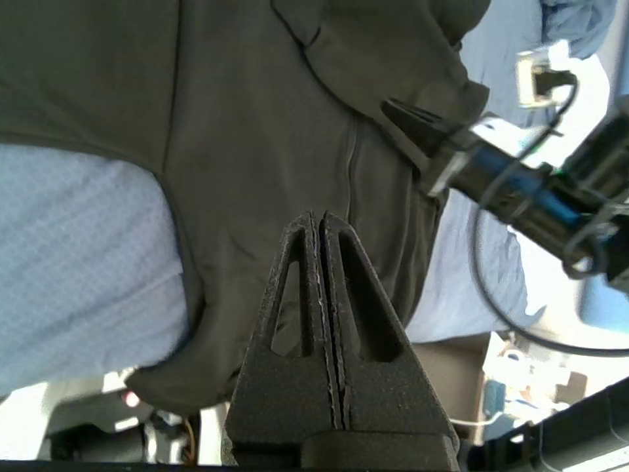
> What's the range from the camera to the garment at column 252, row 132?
401 mm
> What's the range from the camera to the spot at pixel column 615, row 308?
1497 mm
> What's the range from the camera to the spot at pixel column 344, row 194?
531 mm
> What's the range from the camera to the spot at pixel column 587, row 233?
353 mm
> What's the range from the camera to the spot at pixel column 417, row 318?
854 mm
